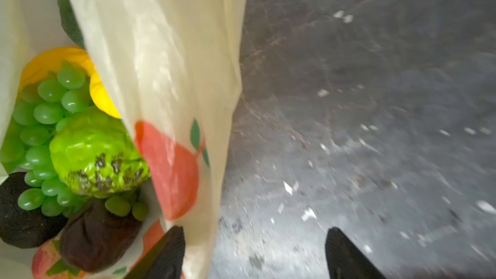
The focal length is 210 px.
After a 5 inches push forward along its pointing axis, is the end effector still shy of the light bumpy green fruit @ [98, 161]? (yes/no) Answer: no
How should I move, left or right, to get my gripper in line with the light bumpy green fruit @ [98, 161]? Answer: Easy: left.
